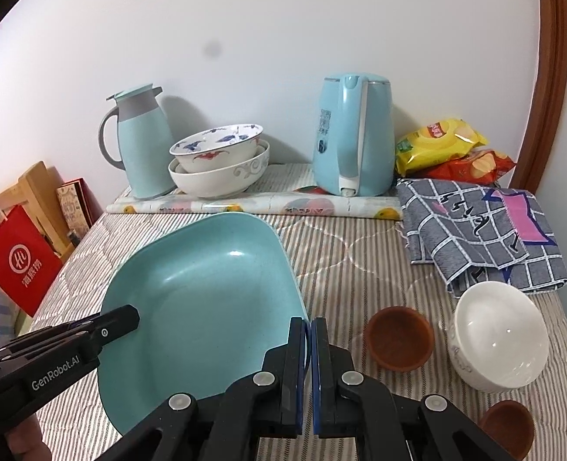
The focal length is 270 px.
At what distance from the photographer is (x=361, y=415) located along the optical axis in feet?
0.181

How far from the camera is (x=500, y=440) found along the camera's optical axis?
0.419 feet

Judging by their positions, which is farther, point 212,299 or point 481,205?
point 481,205

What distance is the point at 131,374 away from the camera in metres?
0.129

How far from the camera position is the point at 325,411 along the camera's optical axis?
6.0 cm

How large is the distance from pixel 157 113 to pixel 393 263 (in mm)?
522

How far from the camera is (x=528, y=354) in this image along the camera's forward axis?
17.0 centimetres

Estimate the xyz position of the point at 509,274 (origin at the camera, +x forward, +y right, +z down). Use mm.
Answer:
(274, 314, 53)

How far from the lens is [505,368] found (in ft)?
0.618

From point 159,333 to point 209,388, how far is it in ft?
0.178

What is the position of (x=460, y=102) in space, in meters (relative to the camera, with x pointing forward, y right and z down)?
(0.422, 0.356, -0.279)

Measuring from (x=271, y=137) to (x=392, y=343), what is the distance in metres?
0.475

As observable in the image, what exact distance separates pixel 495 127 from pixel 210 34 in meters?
0.637

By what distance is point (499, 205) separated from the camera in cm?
30.8

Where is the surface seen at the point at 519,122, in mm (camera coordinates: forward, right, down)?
(395, 520, -267)

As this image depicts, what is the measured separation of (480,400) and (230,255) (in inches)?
11.13

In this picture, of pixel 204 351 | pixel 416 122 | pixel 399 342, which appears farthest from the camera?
pixel 416 122

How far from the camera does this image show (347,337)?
0.267m

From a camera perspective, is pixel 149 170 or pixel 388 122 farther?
pixel 149 170

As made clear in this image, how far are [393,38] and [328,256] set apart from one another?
43.1cm

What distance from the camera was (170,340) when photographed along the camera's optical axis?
0.152 m

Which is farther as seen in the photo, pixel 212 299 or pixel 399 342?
pixel 399 342

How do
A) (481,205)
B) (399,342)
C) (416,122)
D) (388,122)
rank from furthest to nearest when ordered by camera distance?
(416,122) → (388,122) → (481,205) → (399,342)
